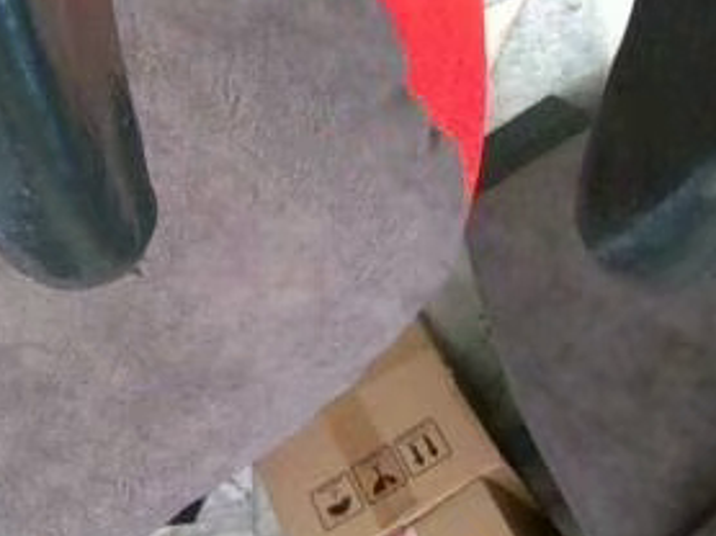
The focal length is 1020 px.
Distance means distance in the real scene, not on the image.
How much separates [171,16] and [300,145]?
4.6 cm

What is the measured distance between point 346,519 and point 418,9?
0.765m

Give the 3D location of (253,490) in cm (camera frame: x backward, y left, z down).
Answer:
(-128.9, 13.3, 28.4)

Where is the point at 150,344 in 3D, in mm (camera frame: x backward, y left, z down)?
(-262, 53, 20)

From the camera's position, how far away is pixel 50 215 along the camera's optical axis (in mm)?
79

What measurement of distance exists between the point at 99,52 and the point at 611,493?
2.468 feet

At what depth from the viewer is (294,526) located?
1075 mm

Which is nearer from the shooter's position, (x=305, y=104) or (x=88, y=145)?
(x=88, y=145)

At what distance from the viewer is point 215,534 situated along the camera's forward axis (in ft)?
4.325

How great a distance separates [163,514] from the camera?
0.323 m

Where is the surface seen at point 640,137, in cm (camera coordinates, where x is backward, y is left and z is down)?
(-9.0, -2.5, -1.1)

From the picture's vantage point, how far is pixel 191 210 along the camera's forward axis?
0.247 meters

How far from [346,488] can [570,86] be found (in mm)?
477

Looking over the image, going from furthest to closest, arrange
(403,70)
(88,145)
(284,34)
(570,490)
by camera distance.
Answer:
(570,490) → (403,70) → (284,34) → (88,145)

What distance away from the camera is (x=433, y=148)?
30.2 centimetres

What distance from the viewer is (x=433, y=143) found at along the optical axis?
0.303 metres

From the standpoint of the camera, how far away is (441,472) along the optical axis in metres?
1.035

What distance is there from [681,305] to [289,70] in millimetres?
649

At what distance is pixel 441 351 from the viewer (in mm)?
1130

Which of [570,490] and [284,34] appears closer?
[284,34]

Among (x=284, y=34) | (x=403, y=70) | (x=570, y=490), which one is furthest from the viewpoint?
(x=570, y=490)
